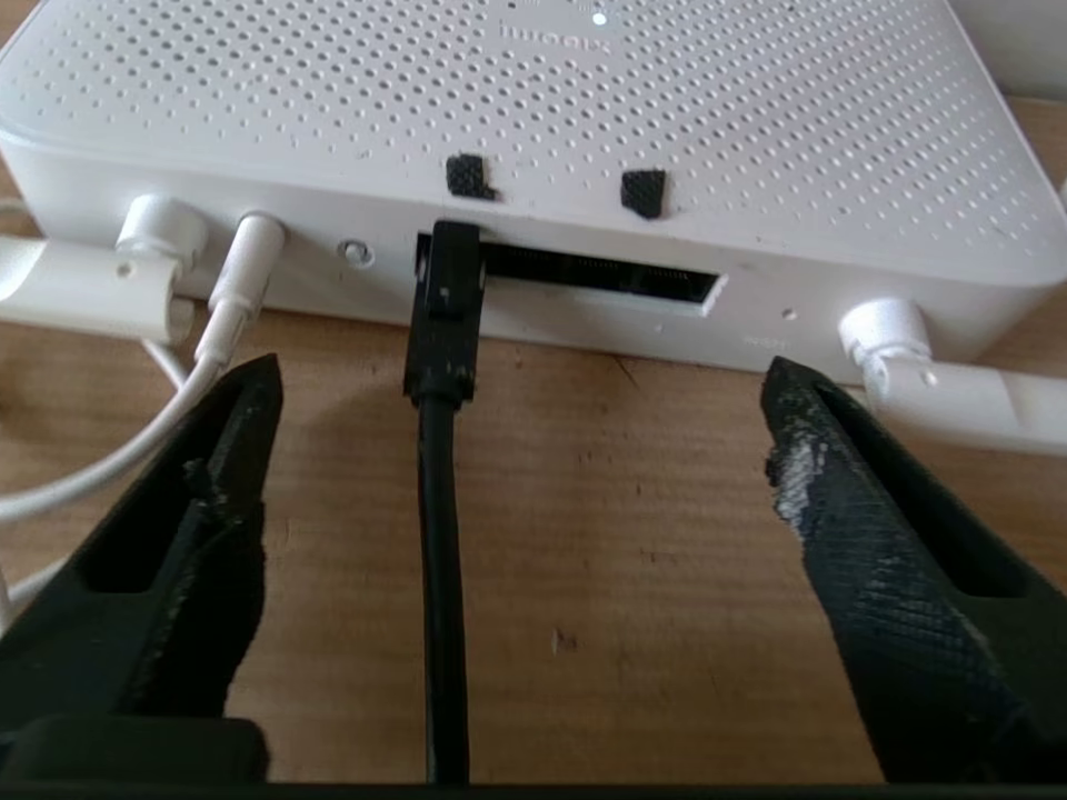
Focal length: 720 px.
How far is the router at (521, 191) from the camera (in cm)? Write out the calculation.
Physical size ~ 19.8 cm
Edge pixels: (21, 191), (1055, 191)
Size in the image = 1055 - 21 = 1034 px
Distance from the camera = focal length * physical size / size in the image = 720 * 19.8 / 1034 = 13.8 cm
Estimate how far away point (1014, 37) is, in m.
0.194
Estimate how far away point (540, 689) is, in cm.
11.6
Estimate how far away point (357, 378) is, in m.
0.142
